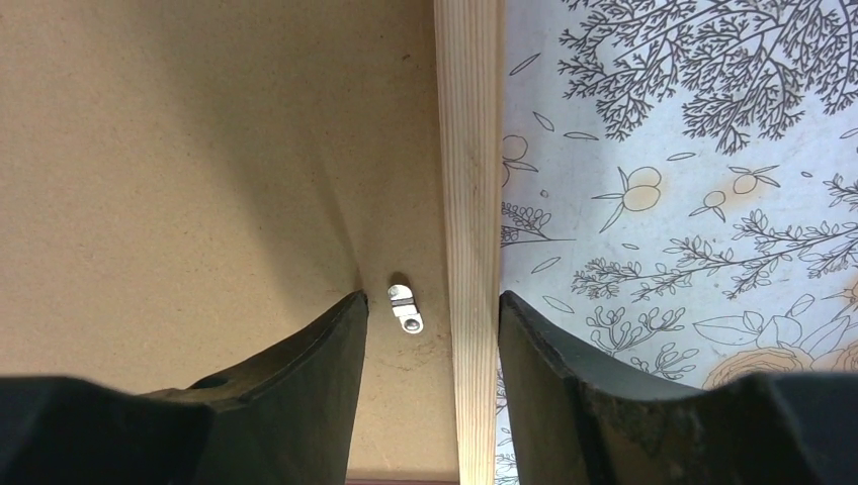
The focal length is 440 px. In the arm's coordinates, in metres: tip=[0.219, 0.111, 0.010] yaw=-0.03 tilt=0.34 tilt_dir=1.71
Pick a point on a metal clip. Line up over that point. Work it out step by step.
Metal clip: at (401, 293)
Spot straight below the gripper: (431, 298)
Offset right in the image ≈ -0.010 m
Offset up in the image ≈ 0.003 m
Image right, in the arm's axes = (cos(yaw), sin(yaw)) = (cos(-0.03), sin(-0.03)) = (1.000, -0.030)
Image up, in the arm's axes = (-sin(yaw), cos(yaw)) = (0.030, 1.000)
Move = offset right × image right + offset up × image up = -0.010 × (1.000, -0.030) + 0.003 × (0.030, 1.000) = (-0.010, 0.003) m
New position = tip + move = (0.219, 0.111) + (-0.010, 0.003) = (0.209, 0.114) m
Length of the move = √((-0.010)² + 0.003²) = 0.010 m
Already lined up (within 0.02 m)? 0.010 < 0.02, so yes
